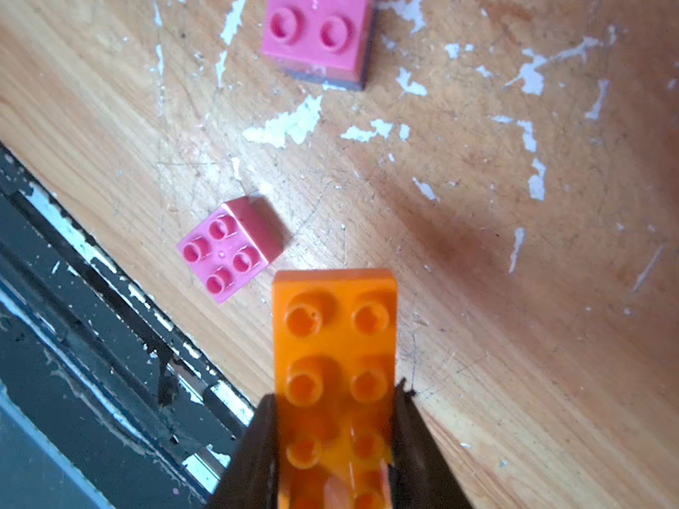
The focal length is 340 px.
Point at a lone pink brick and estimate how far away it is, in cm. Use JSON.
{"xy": [227, 247], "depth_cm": 14.3}
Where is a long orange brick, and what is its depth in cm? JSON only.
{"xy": [334, 333], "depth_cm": 8.3}
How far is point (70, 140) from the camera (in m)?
0.17
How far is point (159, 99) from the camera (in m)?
0.16
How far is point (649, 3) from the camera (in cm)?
12.3
